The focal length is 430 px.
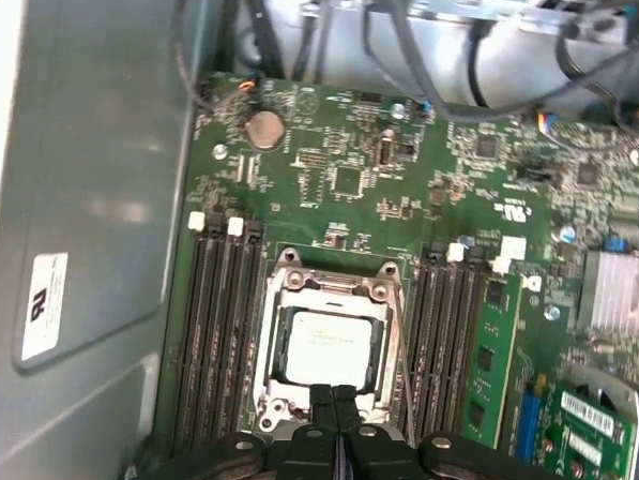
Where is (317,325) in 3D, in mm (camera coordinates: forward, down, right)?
(227, 45, -1)

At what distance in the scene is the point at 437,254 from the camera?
21.9 cm

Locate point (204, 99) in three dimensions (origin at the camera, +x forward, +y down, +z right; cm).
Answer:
(23.0, -7.7, -6.2)

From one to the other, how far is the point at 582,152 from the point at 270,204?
176 millimetres

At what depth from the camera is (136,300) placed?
0.636 ft

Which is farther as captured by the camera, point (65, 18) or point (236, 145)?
point (236, 145)

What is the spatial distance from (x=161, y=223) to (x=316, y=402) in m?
0.13

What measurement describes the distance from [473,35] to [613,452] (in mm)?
218

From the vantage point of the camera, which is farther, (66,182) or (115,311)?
(115,311)

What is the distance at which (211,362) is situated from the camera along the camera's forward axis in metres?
0.23

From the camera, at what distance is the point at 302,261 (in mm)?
235

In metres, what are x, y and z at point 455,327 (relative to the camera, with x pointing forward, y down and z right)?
(0.232, 0.047, 0.074)

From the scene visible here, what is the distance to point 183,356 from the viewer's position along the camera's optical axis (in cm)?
23.0

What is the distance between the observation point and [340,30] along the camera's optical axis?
0.820 ft

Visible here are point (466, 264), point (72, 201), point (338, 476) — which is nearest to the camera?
point (338, 476)

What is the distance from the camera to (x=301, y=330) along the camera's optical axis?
0.23 metres

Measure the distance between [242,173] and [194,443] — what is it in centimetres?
15.3

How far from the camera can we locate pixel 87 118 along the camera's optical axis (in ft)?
0.44

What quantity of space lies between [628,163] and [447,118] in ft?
0.36

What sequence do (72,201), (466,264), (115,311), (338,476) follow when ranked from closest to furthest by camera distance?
(338,476) < (72,201) < (115,311) < (466,264)

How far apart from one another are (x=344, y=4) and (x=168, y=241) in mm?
170

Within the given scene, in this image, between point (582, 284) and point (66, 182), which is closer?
point (66, 182)

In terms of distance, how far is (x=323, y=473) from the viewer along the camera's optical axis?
9.0cm
